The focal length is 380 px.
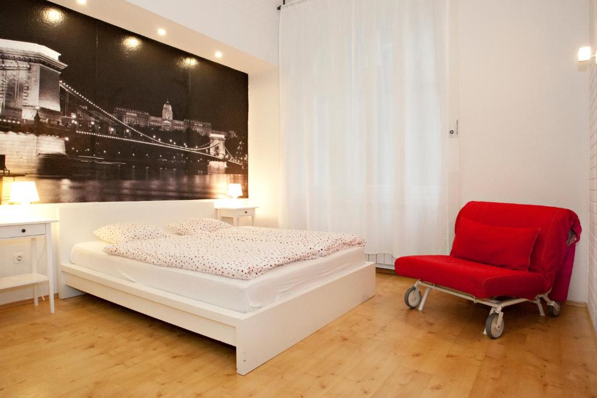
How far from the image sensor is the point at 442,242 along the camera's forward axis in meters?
3.72

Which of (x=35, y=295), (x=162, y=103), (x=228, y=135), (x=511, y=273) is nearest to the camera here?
(x=511, y=273)

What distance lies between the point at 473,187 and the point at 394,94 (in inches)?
49.0

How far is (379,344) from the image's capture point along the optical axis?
2291 millimetres

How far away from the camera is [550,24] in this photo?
3207 mm

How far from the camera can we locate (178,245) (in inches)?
112

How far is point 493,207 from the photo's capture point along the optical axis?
310cm

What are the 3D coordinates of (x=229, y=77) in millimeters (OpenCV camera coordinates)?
(-905, -1602, 4969)

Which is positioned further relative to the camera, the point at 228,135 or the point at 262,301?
the point at 228,135

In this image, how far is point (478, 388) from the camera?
1.78 metres

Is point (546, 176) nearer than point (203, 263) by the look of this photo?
No

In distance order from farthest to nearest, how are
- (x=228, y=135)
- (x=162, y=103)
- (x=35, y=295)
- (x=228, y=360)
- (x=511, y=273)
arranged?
(x=228, y=135), (x=162, y=103), (x=35, y=295), (x=511, y=273), (x=228, y=360)

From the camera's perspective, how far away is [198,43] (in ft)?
13.5

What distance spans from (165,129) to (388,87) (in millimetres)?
2459

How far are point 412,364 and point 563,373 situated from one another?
0.75m

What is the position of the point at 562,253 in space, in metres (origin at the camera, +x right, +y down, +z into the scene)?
(1.88, 0.39, 2.68)

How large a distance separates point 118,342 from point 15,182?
1.59 metres

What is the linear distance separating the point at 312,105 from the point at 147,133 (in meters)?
1.92

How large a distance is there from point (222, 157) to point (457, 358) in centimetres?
361

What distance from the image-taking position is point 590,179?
2844mm

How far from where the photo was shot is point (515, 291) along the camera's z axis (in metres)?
2.40

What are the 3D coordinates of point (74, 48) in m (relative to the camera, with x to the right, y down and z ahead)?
(-1.99, -1.34, 3.34)

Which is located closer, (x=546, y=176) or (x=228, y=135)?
(x=546, y=176)
